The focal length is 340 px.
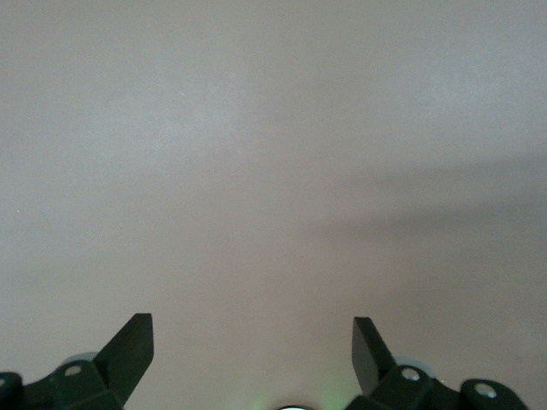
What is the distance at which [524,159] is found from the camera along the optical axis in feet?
1.881

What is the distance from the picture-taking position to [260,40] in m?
0.560

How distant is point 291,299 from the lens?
63.1 centimetres

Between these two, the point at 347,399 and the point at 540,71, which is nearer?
the point at 540,71

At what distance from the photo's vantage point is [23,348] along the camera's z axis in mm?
670

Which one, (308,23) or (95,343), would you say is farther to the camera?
(95,343)

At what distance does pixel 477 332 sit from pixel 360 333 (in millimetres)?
626

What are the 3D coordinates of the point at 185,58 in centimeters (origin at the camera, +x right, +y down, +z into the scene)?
(-14.8, -24.7, 57.0)

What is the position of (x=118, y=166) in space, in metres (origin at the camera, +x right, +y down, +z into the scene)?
(-0.275, -0.069, 0.604)

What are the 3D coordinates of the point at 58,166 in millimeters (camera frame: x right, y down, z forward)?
(-387, -70, 608)

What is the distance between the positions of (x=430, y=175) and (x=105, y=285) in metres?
0.628

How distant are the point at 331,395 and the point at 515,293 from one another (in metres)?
0.393

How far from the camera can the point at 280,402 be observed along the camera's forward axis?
0.666 m

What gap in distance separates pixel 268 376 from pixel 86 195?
0.485 meters

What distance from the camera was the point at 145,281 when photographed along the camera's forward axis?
2.090 feet

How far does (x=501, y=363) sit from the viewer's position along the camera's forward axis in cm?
63.2

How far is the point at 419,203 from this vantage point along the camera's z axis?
23.34 inches

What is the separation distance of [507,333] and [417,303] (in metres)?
0.178

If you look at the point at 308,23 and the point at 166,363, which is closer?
the point at 308,23

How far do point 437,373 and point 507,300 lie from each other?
188 millimetres

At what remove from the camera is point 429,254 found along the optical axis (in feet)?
1.989
